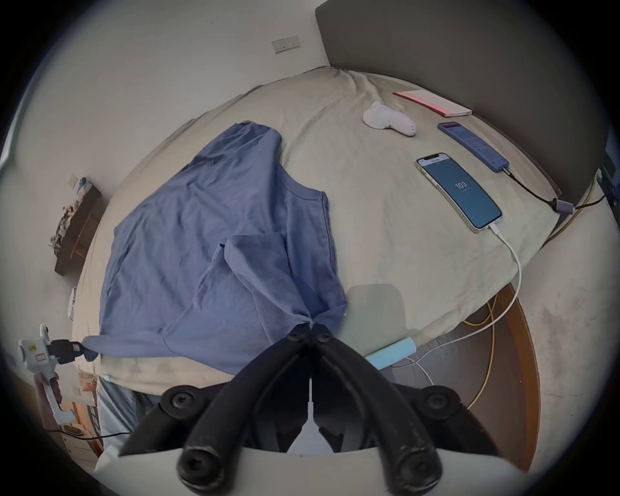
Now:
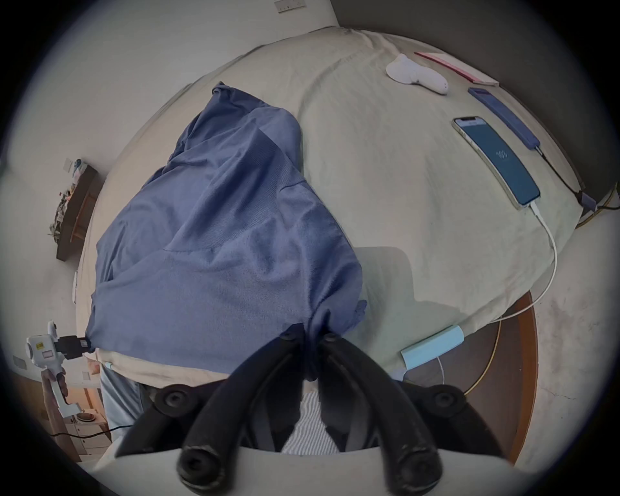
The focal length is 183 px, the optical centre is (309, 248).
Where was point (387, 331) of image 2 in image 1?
[347, 341]
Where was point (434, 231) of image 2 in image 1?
[387, 261]
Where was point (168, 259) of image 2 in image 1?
[173, 283]
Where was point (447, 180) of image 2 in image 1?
[402, 217]
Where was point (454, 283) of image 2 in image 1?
[405, 301]
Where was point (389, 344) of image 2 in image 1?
hidden
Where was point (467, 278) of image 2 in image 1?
[418, 296]
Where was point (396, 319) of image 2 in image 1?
[354, 331]
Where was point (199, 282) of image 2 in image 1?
[199, 302]
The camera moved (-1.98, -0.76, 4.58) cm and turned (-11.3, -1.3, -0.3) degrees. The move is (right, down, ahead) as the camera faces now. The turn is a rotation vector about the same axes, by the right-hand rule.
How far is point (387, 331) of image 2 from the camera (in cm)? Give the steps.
Same point in image 1: (347, 341)
Lens distortion: too large to triangulate
Depth by eye ≈ 11.8 cm
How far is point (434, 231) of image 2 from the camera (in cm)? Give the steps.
Same point in image 1: (387, 261)
Lens distortion: too large to triangulate
Depth by eye ≈ 13.0 cm
